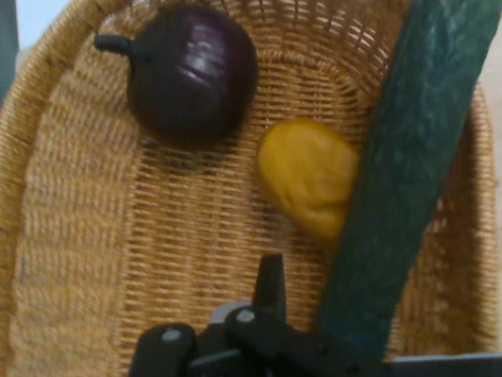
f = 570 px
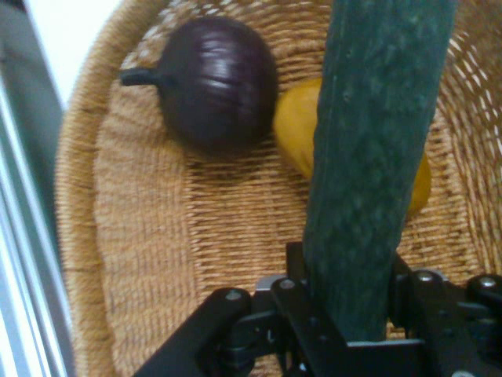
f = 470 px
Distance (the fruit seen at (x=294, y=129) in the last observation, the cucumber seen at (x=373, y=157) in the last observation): 4.6 in.
